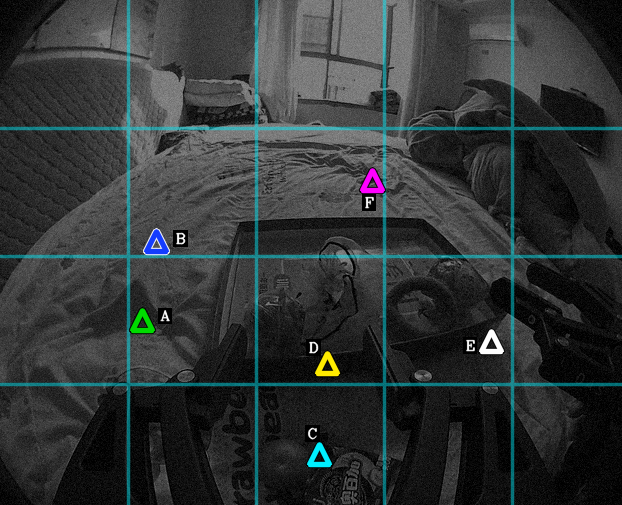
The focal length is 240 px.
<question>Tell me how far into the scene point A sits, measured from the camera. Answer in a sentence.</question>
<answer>The scene depth at point A is 22 cm.</answer>
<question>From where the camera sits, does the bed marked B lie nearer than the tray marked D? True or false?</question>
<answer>false</answer>
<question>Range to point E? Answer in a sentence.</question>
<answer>In camera coordinates, point E has a depth of 21 cm.</answer>
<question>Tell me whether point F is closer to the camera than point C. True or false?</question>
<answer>false</answer>
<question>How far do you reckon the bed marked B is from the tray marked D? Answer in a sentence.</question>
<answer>From the bed marked B to the tray marked D it is 30 cm.</answer>
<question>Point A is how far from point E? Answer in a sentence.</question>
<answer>Measured in 3D, the distance from point E to point A is 40 cm.</answer>
